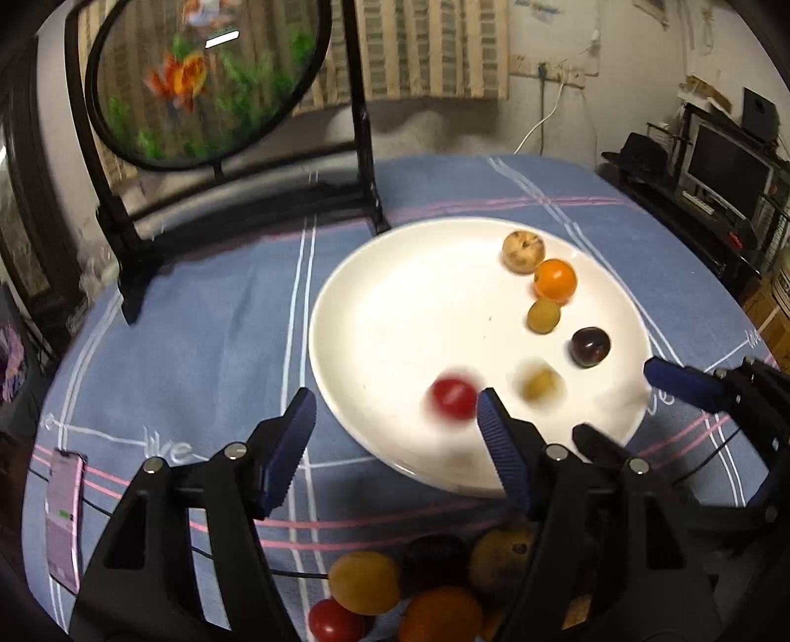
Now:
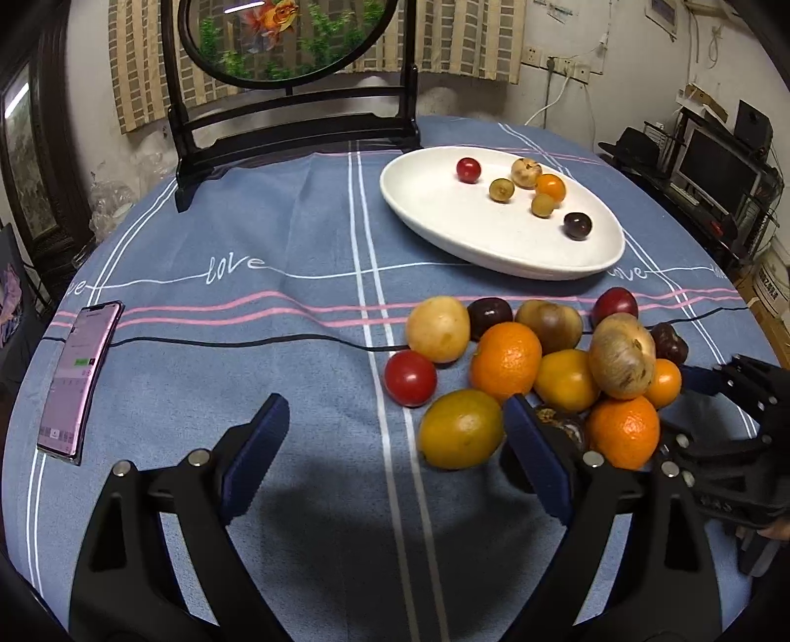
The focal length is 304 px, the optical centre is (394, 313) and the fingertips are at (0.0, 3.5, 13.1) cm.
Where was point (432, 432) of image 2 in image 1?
out of view
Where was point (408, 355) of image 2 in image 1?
[332, 607]
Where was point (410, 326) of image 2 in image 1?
[334, 581]
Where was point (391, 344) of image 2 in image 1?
[323, 572]
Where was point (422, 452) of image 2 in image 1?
out of view
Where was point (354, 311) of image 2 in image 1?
[282, 529]
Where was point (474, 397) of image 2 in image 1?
out of view
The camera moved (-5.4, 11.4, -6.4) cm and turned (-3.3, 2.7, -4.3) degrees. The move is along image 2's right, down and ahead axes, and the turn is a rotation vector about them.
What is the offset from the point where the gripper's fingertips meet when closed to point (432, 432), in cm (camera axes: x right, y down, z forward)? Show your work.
Same point in image 1: out of view, so can't triangulate
Depth ≈ 12.4 cm
Right of the camera ≈ 1.7 cm
Down from the camera ≈ 5.1 cm
From the fingertips = (right, down, depth) − fingertips = (1.7, 5.1, 12.4) − (0.0, 3.5, 13.1) = (1.7, 1.6, -0.7) cm
Between the fingers? maybe
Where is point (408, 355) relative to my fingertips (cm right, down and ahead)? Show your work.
Same point in image 1: (332, 607)
Lens distortion: too large to triangulate
Depth ≈ 15.6 cm
Right of the camera = (x − centre x) × depth / focal length = (408 − 394) × 15.6 / 304 = 0.7 cm
Down from the camera = (y − centre y) × depth / focal length = (355 − 313) × 15.6 / 304 = 2.2 cm
From the fingertips = (right, down, depth) − fingertips = (0.7, 2.2, 15.6) − (0.0, 3.5, 13.1) = (0.7, -1.3, 2.5) cm
Between the fingers? no
